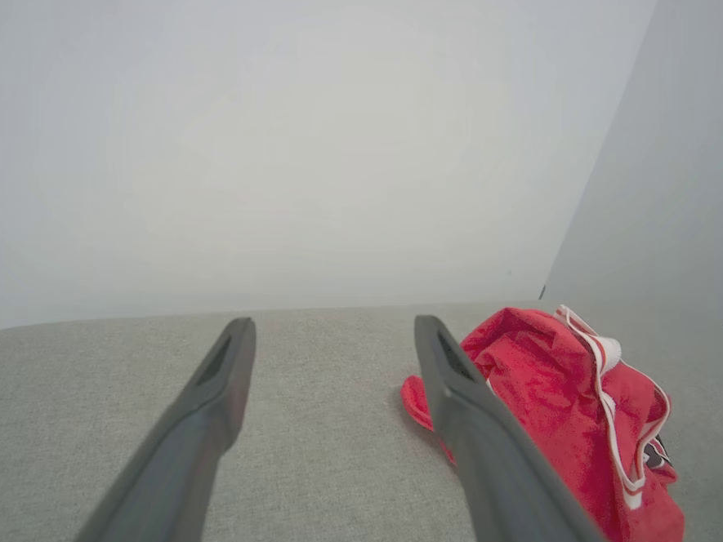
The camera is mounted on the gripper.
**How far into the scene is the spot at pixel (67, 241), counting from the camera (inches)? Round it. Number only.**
21

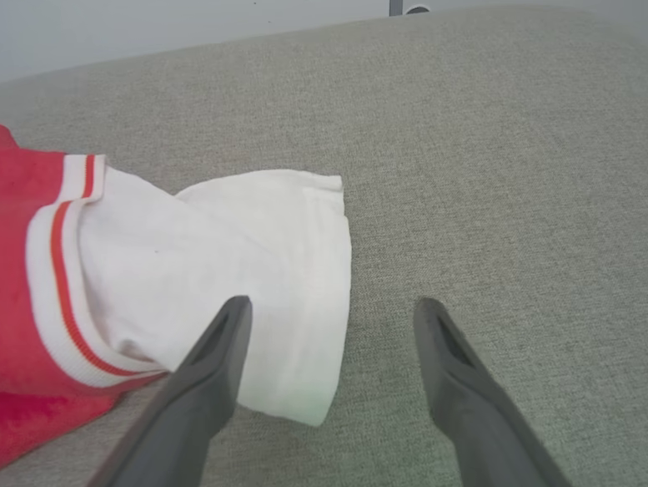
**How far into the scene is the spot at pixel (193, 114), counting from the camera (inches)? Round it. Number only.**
10

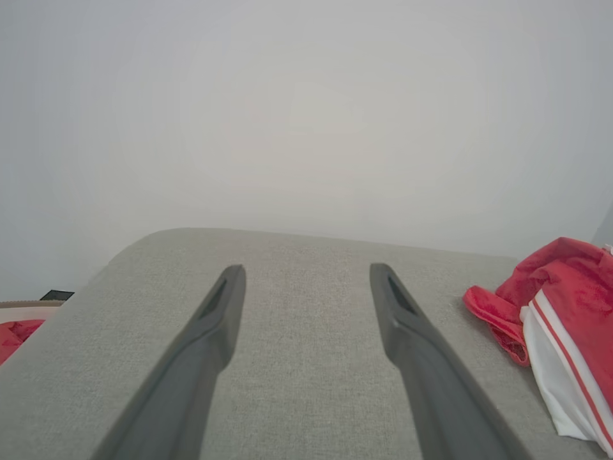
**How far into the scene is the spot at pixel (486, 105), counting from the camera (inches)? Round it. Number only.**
24

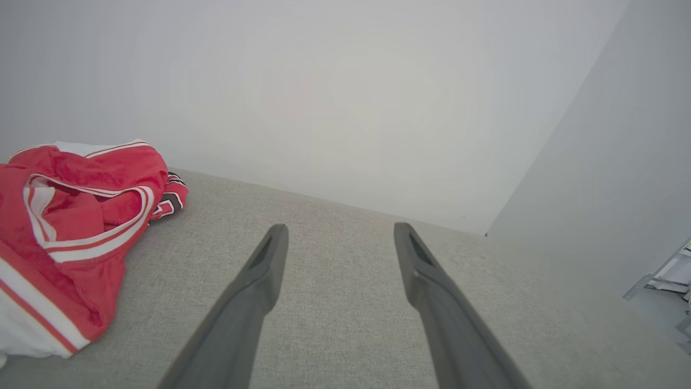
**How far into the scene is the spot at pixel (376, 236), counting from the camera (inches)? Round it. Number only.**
16

